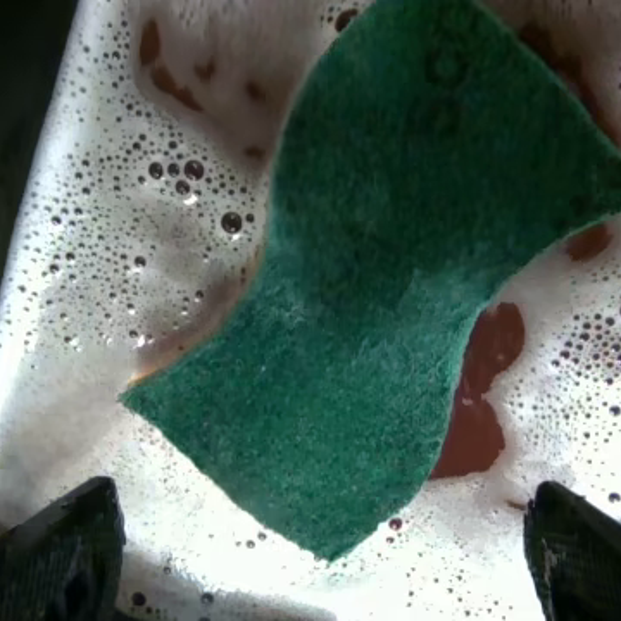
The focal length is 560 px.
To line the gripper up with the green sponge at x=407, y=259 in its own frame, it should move 2 cm right and 3 cm up.
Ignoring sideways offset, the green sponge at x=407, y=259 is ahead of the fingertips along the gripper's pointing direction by 4 cm.
